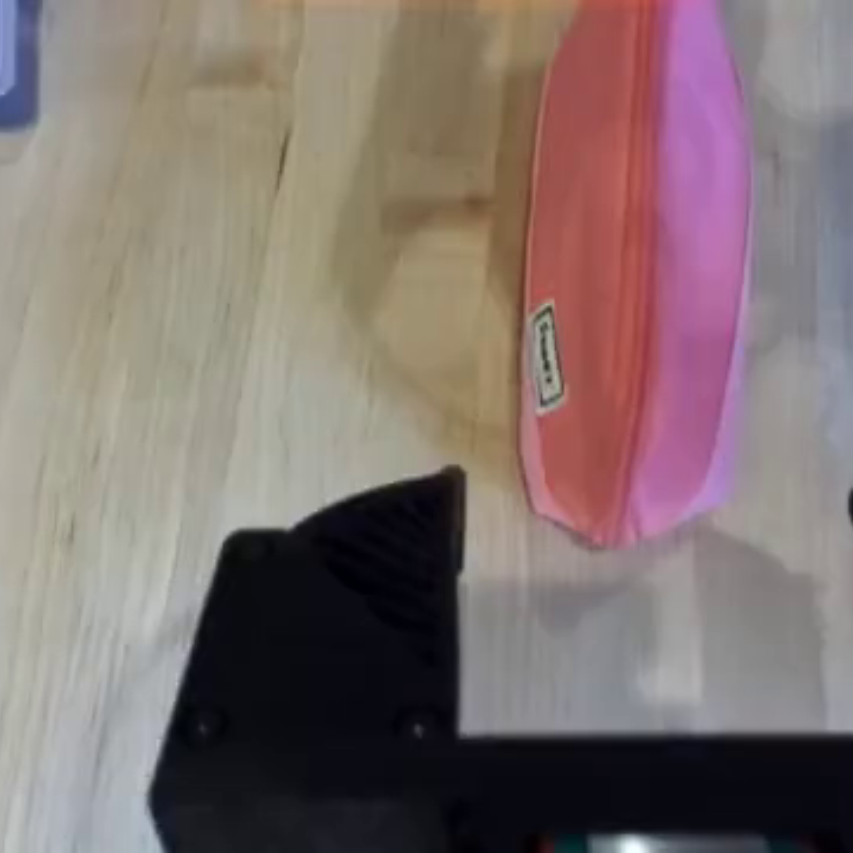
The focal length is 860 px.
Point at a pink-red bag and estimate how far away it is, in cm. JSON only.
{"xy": [638, 245], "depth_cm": 26.3}
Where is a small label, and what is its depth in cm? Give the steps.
Pixel: (543, 318)
Edge pixels: (541, 307), (552, 408)
Apparent size = sqrt((552 - 541)^2 + (408 - 307)^2) = 102 px
True size: about 3.6 cm
Distance from the camera = focal length * true size / apparent size = 860 * 3.6 / 102 = 30.4 cm
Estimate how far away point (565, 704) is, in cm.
31.4
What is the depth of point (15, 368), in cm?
34.3
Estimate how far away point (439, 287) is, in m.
0.355
